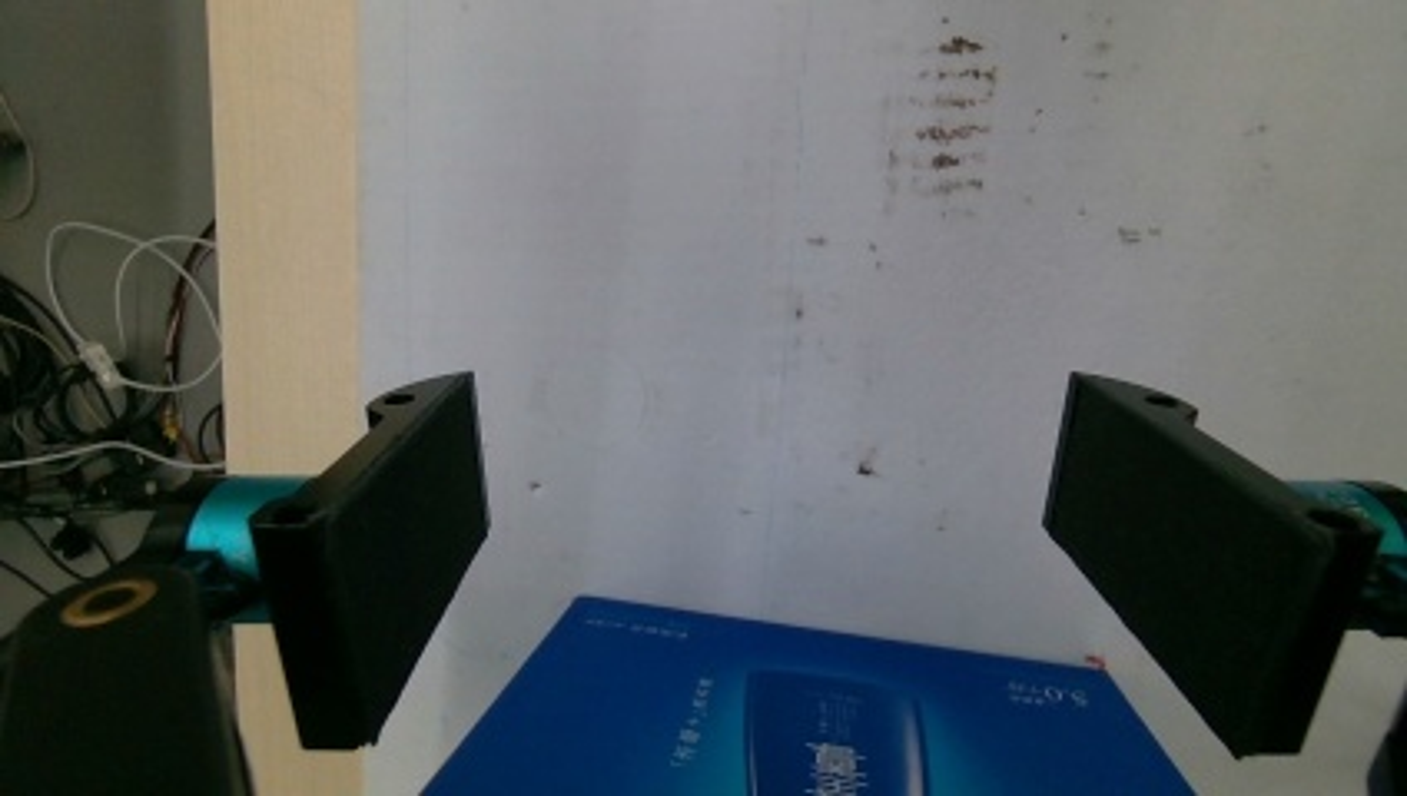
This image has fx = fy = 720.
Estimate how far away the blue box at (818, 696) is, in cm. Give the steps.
Real span ~ 25.4 cm
Opposite edges: (499, 696), (1123, 696)
Span in pixels = 1123 - 499 = 624 px
Depth = focal length * real span / span in pixels = 720 * 25.4 / 624 = 29.3 cm
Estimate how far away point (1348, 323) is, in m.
0.284
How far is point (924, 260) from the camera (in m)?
0.303
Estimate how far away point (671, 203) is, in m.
0.314
